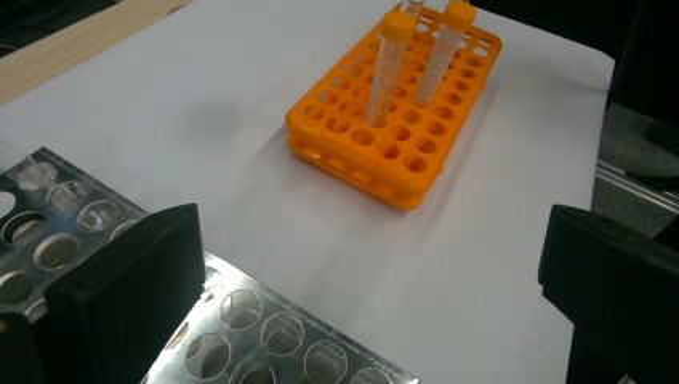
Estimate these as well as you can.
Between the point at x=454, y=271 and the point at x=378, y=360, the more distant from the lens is the point at x=454, y=271.
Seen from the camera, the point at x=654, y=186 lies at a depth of 124.1 cm.
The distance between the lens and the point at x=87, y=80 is 33.8 cm.
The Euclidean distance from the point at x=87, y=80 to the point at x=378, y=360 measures 37.1 cm.
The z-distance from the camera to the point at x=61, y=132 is 30.1 cm.
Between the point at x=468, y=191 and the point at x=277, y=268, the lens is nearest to the point at x=277, y=268.
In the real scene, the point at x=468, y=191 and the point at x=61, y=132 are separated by 36.3 cm, point to point.
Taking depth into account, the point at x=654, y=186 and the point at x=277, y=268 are 153.8 cm apart.
